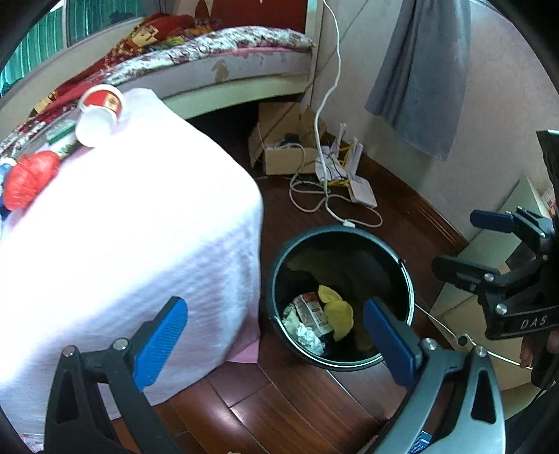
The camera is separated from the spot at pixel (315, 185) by 78.8 cm.
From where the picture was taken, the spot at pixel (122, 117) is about 22.2 cm away.
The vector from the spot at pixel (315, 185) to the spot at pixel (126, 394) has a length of 81.4 cm.
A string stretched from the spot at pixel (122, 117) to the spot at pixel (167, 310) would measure 30.8 cm.
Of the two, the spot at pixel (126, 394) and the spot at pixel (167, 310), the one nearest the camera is the spot at pixel (126, 394).
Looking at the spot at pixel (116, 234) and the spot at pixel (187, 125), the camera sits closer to the spot at pixel (116, 234).
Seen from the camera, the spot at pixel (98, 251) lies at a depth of 9.7 cm.
